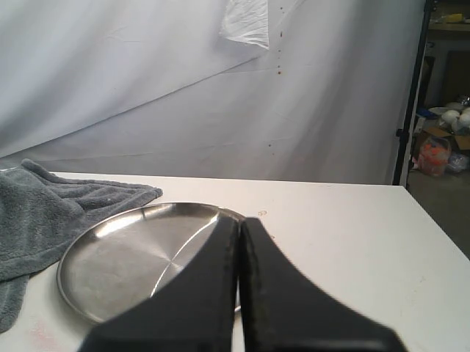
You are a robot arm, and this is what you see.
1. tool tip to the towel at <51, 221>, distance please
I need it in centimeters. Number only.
44.1
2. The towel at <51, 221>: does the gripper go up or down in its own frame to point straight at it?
down
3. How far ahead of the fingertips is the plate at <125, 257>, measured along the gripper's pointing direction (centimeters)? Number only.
30.2
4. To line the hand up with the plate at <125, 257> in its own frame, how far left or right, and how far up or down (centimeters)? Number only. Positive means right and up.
(-14.0, -20.8)
